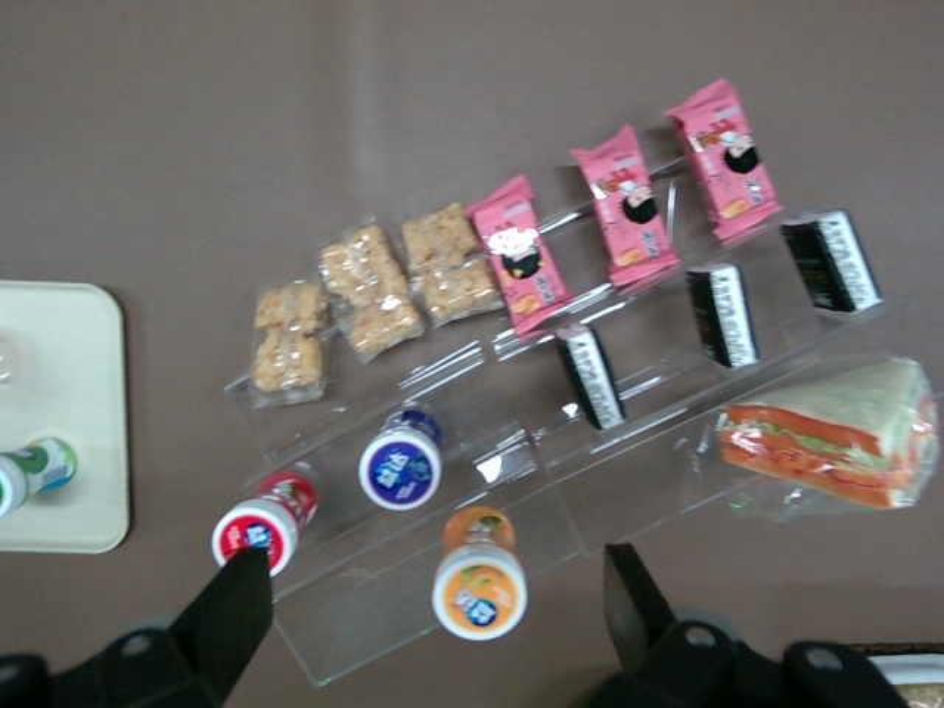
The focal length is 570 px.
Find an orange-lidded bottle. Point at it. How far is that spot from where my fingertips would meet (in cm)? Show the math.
Where the fingertips would meet: at (442, 550), depth ≈ 15.5 cm
Orange-lidded bottle: at (481, 587), depth ≈ 33.4 cm
Ahead = object depth - fingertip depth = 33.4 - 15.5 = 17.9 cm
Right of the fingertips ≈ 1.2 cm
Down from the fingertips ≈ 8.4 cm
Straight-line distance = sqrt(ahead^2 + right^2 + down^2) = sqrt(17.9^2 + 1.2^2 + 8.4^2) = 19.8 cm
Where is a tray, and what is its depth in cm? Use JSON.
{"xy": [67, 368], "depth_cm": 54.7}
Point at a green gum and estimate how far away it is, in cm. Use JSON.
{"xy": [33, 471], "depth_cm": 51.4}
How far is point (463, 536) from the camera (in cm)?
36.7
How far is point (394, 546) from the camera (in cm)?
57.3
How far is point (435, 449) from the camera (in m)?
0.395
